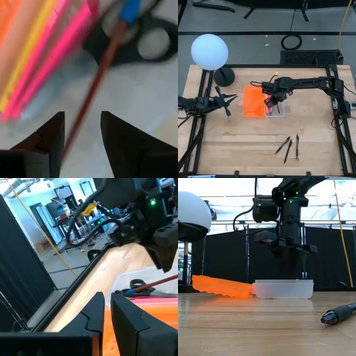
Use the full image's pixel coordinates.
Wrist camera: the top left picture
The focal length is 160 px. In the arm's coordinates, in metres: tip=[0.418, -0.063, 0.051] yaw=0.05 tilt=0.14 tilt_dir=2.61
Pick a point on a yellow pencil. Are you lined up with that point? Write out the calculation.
Yellow pencil: pixel (29, 54)
Going straight down, the gripper lands at: (83, 98)
Offset right in the image ≈ -0.043 m
Offset up in the image ≈ 0.040 m
Image right, in the arm's axes = (cos(yaw), sin(yaw)) = (cos(0.05), sin(0.05)) = (0.999, 0.050)
Image up, in the arm's axes = (-sin(yaw), cos(yaw)) = (-0.050, 0.999)
Move = offset right × image right + offset up × image up = -0.043 × (0.999, 0.050) + 0.040 × (-0.050, 0.999) = (-0.045, 0.038) m
New position = tip + move = (0.418, -0.063) + (-0.045, 0.038) = (0.373, -0.025) m
Distance to move = √((-0.045)² + 0.038²) = 0.059 m
Lined up (within 0.02 m)? 0.059 ≥ 0.02, so no
